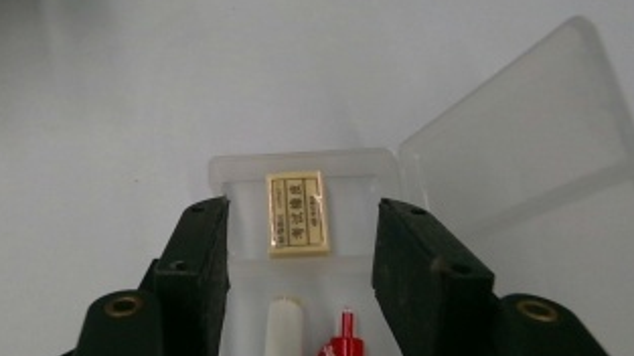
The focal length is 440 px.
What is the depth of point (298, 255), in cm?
16.2
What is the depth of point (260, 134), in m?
0.20
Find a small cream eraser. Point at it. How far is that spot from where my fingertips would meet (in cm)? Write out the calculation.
Where the fingertips would meet: at (293, 225), depth ~ 11.2 cm
Small cream eraser: at (296, 189), depth ~ 16.9 cm
Forward = object depth - fingertip depth = 16.9 - 11.2 = 5.7 cm
Right of the fingertips ~ 0.6 cm
Down from the fingertips ~ -1.1 cm
Distance = sqrt(forward**2 + right**2 + down**2) = sqrt(5.7**2 + 0.6**2 + (-1.1)**2) = 5.8 cm
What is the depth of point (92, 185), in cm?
19.1
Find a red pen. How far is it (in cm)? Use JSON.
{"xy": [341, 354], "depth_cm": 14.8}
